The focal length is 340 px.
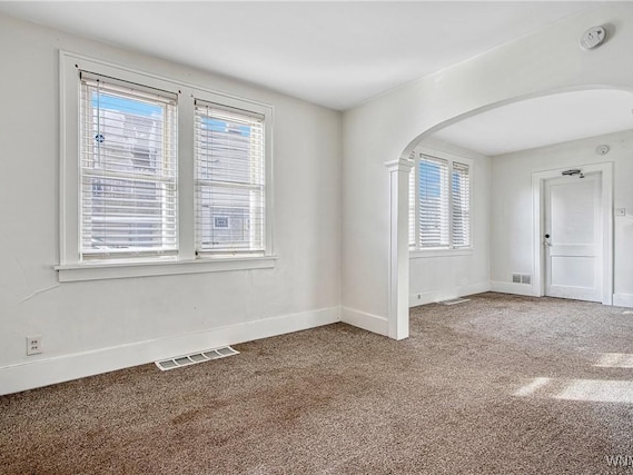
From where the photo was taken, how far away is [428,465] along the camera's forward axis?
162 cm

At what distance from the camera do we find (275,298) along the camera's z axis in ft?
12.3

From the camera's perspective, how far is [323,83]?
3.47m

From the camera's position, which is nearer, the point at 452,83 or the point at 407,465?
the point at 407,465

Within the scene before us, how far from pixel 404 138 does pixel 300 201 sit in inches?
51.4

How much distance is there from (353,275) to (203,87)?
2567 millimetres

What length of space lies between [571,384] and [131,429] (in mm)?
2981

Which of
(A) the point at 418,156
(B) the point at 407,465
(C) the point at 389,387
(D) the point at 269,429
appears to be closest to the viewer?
(B) the point at 407,465

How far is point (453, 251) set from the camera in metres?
5.82

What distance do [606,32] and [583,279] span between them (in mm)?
4702

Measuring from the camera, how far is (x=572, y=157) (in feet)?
18.4

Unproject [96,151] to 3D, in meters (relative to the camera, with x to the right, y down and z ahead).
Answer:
(-1.74, -0.68, 2.70)

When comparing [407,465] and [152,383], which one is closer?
[407,465]

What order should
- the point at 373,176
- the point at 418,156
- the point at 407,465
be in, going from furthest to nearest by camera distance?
the point at 418,156
the point at 373,176
the point at 407,465

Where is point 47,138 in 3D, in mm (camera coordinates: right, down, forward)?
(-1980, -730, 2516)

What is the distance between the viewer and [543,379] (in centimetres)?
259

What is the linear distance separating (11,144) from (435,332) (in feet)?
13.6

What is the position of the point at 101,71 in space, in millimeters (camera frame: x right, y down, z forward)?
(-1706, -1319, 2716)

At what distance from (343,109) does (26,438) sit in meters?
4.02

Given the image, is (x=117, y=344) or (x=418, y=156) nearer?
(x=117, y=344)

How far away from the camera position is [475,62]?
2.88 m

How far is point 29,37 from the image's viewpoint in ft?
8.08

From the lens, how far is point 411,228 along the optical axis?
522 cm
